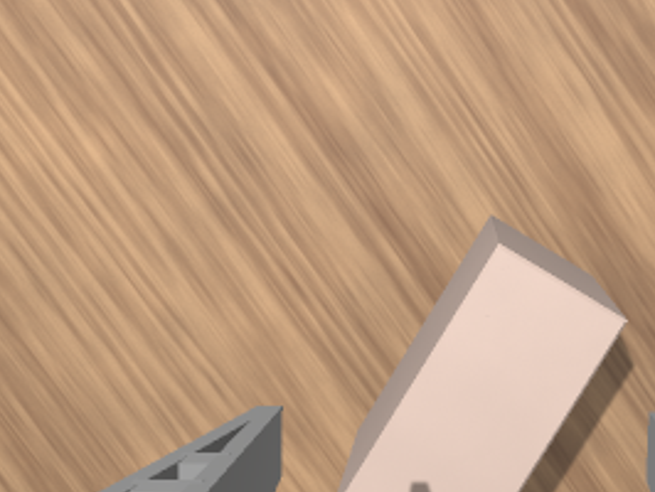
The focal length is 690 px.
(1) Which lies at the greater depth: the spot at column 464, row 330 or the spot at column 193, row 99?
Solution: spot at column 193, row 99
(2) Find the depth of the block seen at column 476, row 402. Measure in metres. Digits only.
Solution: 0.217
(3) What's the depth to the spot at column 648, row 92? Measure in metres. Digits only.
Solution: 0.245
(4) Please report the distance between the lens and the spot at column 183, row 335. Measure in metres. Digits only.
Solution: 0.299
